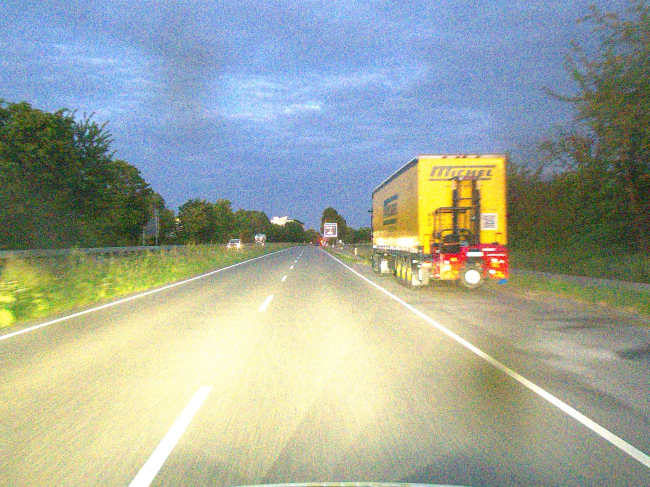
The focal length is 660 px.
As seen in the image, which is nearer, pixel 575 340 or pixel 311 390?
pixel 311 390

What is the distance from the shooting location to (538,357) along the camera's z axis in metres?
9.01

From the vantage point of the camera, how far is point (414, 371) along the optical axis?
786 centimetres

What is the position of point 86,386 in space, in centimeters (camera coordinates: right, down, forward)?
(-248, 141, 682)

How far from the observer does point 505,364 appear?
27.5ft

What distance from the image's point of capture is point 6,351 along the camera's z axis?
863 centimetres

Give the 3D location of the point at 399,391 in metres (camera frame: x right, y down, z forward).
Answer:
(0.76, 1.45, 6.74)

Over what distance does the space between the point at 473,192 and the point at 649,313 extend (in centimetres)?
743

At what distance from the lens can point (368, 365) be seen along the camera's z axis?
813 centimetres

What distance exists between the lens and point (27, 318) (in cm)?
1186

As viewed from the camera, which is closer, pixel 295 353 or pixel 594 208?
pixel 295 353

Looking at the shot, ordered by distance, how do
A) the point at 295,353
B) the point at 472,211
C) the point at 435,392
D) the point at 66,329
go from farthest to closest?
the point at 472,211, the point at 66,329, the point at 295,353, the point at 435,392

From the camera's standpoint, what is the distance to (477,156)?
19.4m

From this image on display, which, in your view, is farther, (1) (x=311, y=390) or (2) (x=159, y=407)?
(1) (x=311, y=390)

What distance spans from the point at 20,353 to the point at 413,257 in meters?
12.6

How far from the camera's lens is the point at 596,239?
1287 inches

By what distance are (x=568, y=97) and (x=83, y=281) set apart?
57.3ft

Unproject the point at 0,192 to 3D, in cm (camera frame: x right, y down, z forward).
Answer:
(-2096, -315, 4227)

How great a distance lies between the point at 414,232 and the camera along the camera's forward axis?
64.4ft

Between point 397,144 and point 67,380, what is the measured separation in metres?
13.8

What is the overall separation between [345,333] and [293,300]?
6.41 meters

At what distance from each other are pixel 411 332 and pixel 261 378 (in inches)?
180

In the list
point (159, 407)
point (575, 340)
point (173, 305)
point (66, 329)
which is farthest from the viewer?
point (173, 305)
